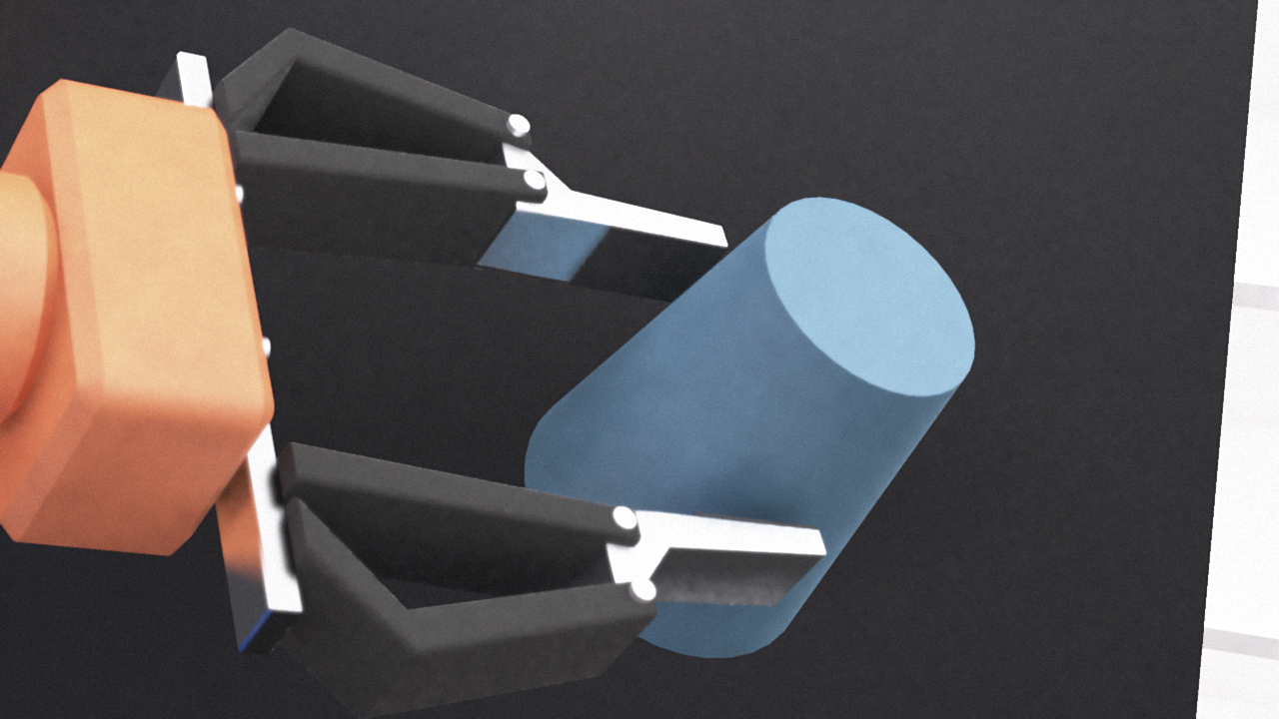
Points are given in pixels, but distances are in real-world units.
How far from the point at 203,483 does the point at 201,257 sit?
38mm

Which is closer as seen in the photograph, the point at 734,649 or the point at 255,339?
the point at 255,339

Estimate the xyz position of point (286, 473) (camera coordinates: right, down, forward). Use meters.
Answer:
(-0.059, 0.019, 0.411)

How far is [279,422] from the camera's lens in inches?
27.54

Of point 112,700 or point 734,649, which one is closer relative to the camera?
point 734,649

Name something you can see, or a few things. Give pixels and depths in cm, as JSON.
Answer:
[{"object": "cup", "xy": [767, 398], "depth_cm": 46.3}]

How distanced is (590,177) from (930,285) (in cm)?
23.2

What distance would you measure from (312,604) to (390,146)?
0.395 feet

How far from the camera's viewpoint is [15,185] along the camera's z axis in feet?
1.329

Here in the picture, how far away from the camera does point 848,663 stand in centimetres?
81.1

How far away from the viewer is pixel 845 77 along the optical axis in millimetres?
718

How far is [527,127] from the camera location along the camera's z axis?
1.620 ft

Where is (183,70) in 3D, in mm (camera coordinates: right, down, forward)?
(-86, -55, 462)

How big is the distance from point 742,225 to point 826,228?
0.249m

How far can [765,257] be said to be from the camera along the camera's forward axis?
46.3 cm

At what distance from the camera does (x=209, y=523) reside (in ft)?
2.313

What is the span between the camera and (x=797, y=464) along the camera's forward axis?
18.44 inches

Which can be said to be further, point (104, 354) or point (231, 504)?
point (231, 504)
